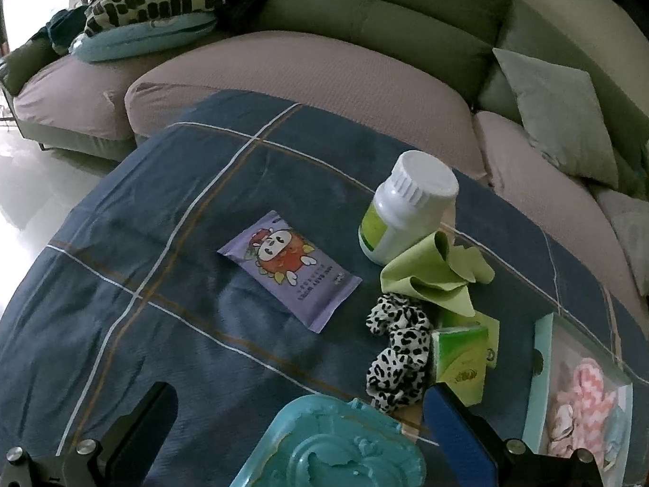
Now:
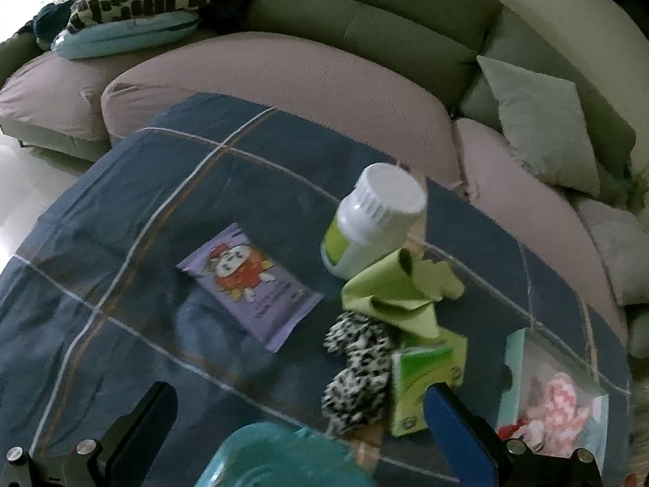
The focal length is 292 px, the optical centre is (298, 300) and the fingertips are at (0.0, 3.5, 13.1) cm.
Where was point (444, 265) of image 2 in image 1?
[475, 250]
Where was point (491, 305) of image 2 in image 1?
[520, 290]
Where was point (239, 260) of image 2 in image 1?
[280, 245]
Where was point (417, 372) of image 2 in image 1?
[454, 352]
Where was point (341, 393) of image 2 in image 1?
[384, 371]
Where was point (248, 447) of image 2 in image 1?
[302, 417]
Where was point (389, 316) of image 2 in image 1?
[428, 296]
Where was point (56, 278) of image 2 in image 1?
[93, 266]
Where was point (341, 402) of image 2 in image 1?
[384, 380]
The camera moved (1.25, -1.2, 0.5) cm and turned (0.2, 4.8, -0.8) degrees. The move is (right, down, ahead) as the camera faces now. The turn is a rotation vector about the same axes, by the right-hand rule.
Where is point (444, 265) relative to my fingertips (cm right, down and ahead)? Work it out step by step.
In image 1: (475, 250)
Lens distortion: too large to triangulate
Depth ≈ 25.5 cm
Right of the camera ≈ 14.1 cm
Down from the camera ≈ -3.4 cm
Offset = (right, down, depth) - fingertips = (14.1, -3.4, 25.5) - (0.0, 3.5, 13.1) = (14.1, -6.9, 12.4) cm
Is that point where the fingertips would close? no
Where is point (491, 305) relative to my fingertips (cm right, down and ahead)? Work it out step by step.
In image 1: (520, 290)
Lens distortion: too large to triangulate
Depth ≈ 27.8 cm
Right of the camera ≈ 21.9 cm
Down from the camera ≈ 0.5 cm
Offset = (right, down, depth) - fingertips = (21.9, 0.5, 27.8) - (0.0, 3.5, 13.1) = (21.9, -3.0, 14.7) cm
Is that point where the fingertips would close? no
